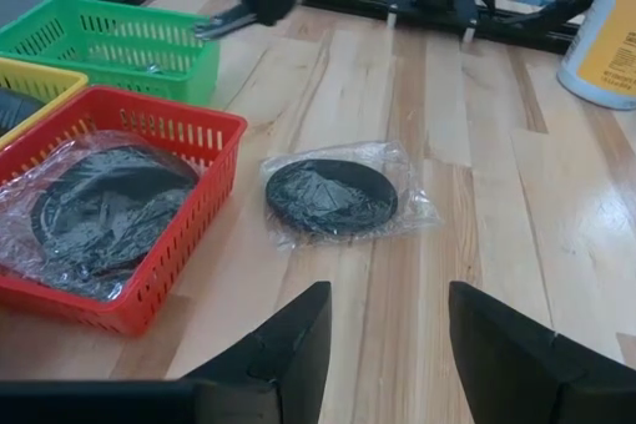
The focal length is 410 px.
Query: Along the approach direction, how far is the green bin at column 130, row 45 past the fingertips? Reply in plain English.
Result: Ignoring sideways offset, the green bin is ahead of the fingertips along the gripper's axis by 32.0 cm.
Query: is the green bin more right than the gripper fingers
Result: no
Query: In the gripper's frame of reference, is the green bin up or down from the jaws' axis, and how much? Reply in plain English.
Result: In the eye-in-hand camera, the up/down gap between the gripper's aim and the green bin is 8.9 cm up.
